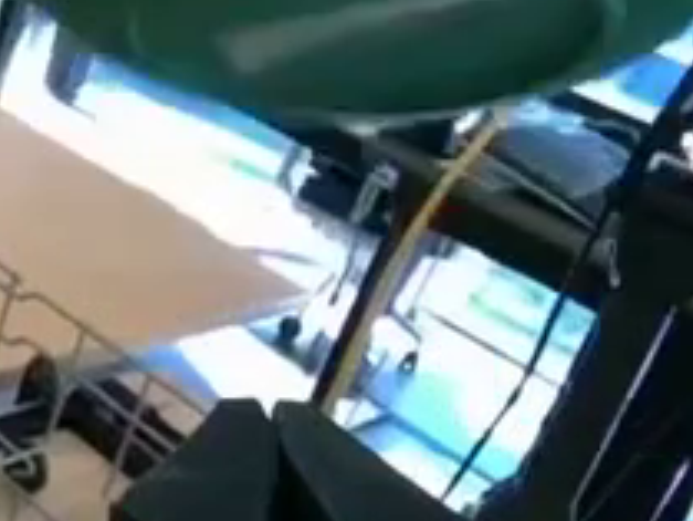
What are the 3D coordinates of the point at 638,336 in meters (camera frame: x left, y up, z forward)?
(-0.182, -0.049, 0.740)

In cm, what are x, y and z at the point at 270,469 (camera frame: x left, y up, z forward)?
(0.6, -1.7, 8.7)

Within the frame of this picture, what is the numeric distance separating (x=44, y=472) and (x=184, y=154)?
2221 millimetres

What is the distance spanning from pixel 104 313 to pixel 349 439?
1097 millimetres

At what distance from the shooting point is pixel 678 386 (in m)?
1.01

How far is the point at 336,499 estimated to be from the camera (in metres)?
0.08

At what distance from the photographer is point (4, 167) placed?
57.42 inches

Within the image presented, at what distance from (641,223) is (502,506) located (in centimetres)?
20.4

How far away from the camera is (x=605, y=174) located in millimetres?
1264

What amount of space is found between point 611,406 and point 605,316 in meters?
0.06

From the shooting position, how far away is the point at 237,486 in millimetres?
82

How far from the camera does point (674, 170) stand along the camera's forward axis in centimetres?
73.3

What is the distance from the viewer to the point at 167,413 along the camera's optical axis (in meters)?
0.96

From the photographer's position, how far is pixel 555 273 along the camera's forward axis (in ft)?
3.51

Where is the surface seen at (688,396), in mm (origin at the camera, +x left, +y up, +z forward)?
(-290, -119, 1014)

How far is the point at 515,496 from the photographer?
2.441ft
